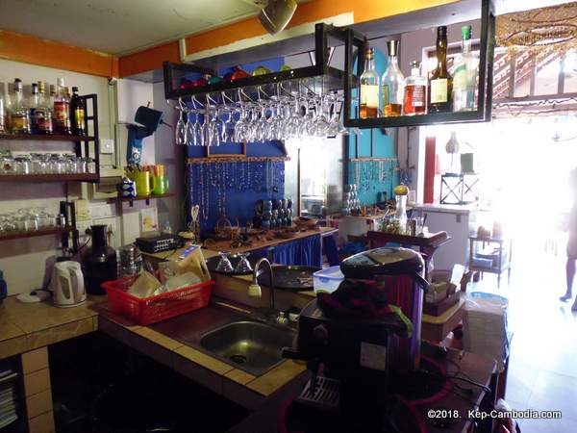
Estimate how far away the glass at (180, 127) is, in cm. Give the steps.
Edges: (181, 110), (180, 145)
Physical span ≈ 19.8 cm
Apparent span = √((181 − 180)² + (145 − 110)²) = 35 px
Focal length ≈ 400 px
Distance from the camera = focal length × physical span ÷ apparent span = 400 × 19.8 ÷ 35 = 226.3 cm
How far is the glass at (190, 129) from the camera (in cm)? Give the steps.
Edges: (189, 112), (190, 145)
Physical span ≈ 18.8 cm
Apparent span = √((190 − 189)² + (145 − 112)²) = 33 px
Distance from the camera = focal length × physical span ÷ apparent span = 400 × 18.8 ÷ 33 = 227.9 cm
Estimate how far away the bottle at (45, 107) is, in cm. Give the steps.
Edges: (43, 81), (45, 134)
Physical span ≈ 28.5 cm
Apparent span = √((45 − 43)² + (134 − 81)²) = 53 px
Distance from the camera = focal length × physical span ÷ apparent span = 400 × 28.5 ÷ 53 = 215.1 cm
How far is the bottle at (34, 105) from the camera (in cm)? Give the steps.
Edges: (34, 82), (33, 134)
Physical span ≈ 27.9 cm
Apparent span = √((34 − 33)² + (134 − 82)²) = 52 px
Distance from the camera = focal length × physical span ÷ apparent span = 400 × 27.9 ÷ 52 = 214.6 cm
